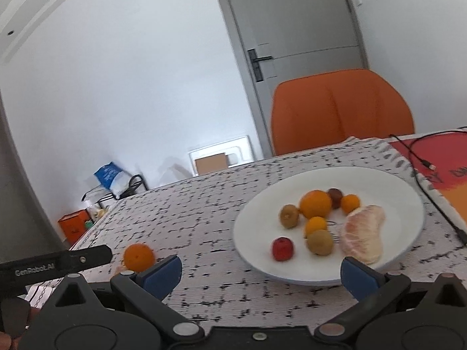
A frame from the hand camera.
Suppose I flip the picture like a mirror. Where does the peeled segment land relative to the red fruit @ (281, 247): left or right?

Left.

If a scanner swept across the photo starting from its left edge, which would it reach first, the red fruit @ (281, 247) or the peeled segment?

The red fruit.

